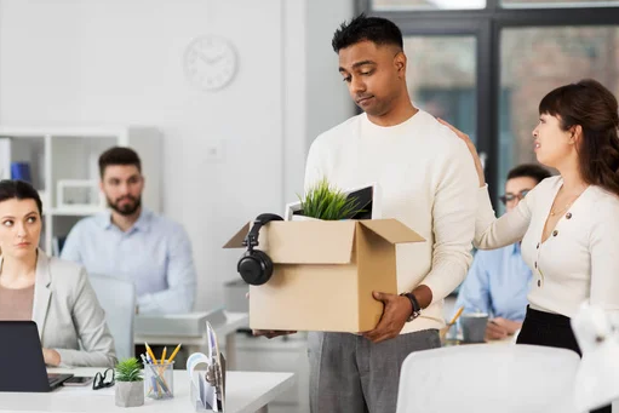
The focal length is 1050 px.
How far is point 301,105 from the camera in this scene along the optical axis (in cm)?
571

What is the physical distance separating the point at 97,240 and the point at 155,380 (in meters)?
2.27

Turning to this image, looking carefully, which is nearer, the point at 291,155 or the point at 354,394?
the point at 354,394

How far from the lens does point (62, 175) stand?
567cm

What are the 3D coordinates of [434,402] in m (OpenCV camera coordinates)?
(0.26, 0.41, 2.21)

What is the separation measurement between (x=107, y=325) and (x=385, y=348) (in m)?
1.40

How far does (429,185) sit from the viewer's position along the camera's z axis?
95.2 inches

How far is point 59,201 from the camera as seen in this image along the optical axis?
218 inches

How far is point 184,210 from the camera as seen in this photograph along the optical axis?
229 inches

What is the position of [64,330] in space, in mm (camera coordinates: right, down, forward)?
(-760, 384, 3269)

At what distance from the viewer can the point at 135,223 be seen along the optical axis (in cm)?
486

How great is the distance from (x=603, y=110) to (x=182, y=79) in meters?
3.66

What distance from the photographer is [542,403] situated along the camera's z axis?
7.16 feet

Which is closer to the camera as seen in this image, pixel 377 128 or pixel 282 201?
pixel 377 128

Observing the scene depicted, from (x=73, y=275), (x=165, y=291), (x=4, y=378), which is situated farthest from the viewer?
(x=165, y=291)

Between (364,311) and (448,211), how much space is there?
35 cm

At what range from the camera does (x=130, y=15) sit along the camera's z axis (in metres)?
5.87

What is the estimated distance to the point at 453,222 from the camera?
2.42 m

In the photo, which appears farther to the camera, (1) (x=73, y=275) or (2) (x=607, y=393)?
(1) (x=73, y=275)

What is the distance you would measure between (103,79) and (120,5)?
422 mm

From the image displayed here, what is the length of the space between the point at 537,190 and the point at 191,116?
3.43 meters

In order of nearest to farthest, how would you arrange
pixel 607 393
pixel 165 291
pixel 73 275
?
pixel 607 393, pixel 73 275, pixel 165 291

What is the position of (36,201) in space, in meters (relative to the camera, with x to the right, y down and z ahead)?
(-0.87, -0.02, 3.37)
